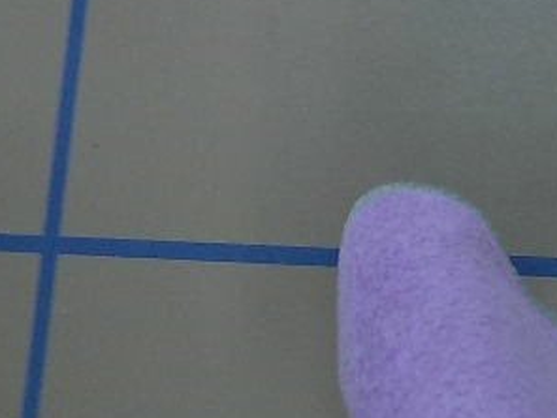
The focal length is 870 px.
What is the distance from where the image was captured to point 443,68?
451mm

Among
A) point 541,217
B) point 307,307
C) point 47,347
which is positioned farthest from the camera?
point 47,347

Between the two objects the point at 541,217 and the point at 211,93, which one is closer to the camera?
the point at 541,217

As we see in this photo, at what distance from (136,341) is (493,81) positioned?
0.236 m

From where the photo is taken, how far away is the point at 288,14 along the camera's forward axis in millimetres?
479

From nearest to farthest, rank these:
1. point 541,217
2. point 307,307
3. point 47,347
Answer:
point 541,217, point 307,307, point 47,347

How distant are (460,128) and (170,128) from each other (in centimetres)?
16.0

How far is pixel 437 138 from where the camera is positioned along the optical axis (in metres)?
0.448

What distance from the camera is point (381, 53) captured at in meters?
0.462

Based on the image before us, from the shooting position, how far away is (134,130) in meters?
0.496

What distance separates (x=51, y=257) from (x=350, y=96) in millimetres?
189

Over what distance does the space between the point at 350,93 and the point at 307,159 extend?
0.042 meters

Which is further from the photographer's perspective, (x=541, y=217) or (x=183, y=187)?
(x=183, y=187)

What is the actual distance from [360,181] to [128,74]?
14.7 cm

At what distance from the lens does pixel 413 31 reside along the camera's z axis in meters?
0.458

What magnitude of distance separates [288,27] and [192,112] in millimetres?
71

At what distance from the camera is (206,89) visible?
1.598 feet

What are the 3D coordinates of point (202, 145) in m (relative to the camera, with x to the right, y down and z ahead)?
(-0.041, -0.035, 0.484)

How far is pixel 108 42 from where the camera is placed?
50.6 centimetres

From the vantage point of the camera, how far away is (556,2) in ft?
1.438

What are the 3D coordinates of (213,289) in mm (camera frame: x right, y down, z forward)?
(-34, 43, 473)

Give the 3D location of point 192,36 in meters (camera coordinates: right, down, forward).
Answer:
(-0.047, -0.096, 0.493)

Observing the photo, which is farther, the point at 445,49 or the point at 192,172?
the point at 192,172
